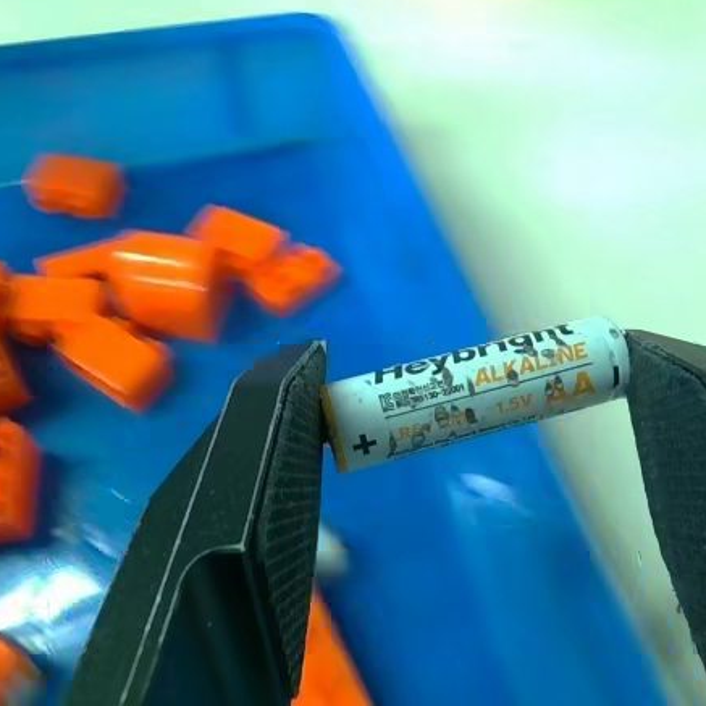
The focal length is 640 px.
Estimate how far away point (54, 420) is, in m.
0.20
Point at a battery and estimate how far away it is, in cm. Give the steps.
Position in the image: (479, 388)
Opposite edges: (328, 430), (628, 349)
Span in the image = √((628 − 328)² + (430 − 349)²) = 311 px
True span ≈ 4.8 cm
Distance = focal length × true span ÷ span in the image = 640 × 4.8 ÷ 311 = 9.9 cm
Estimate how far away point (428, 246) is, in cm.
18.6
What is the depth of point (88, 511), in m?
0.19
